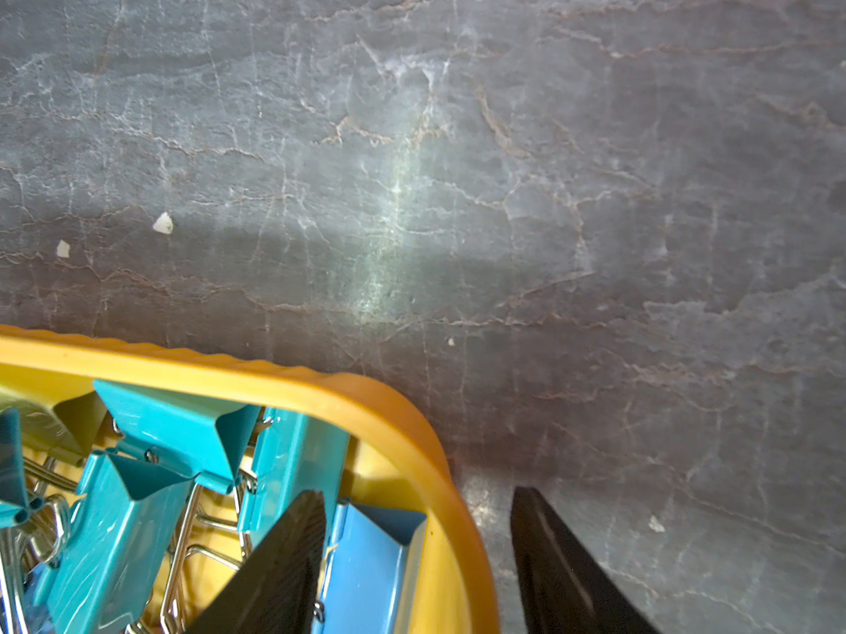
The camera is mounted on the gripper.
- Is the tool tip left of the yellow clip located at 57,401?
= nope
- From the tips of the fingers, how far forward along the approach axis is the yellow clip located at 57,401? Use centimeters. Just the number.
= 3.7
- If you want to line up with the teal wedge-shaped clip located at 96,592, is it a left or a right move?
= left
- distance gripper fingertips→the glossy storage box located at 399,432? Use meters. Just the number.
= 0.035
